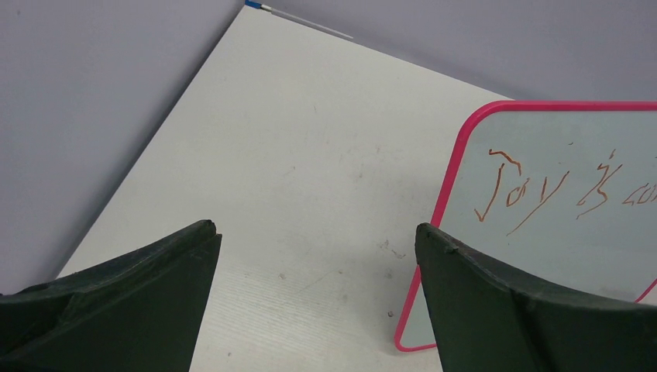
> Are the camera and the spot at pixel <389, 254> separated by more than 800 mm? (yes/no)
No.
> If you stretched a string from the writing at <534, 190> straight to the spot at pixel <75, 355>, how long would it be? Use millimeters. Digits only.
299
> If I'm looking through this camera, how far away is the writing at <534, 190>? Use millimeters. Digits only.
268
> i need the depth for the board at <558, 256>
Use millimeters. Digits only.
332
> what's the real distance the board at <558, 256> to the spot at pixel <460, 218>
Use millimeters. Digits only.
147
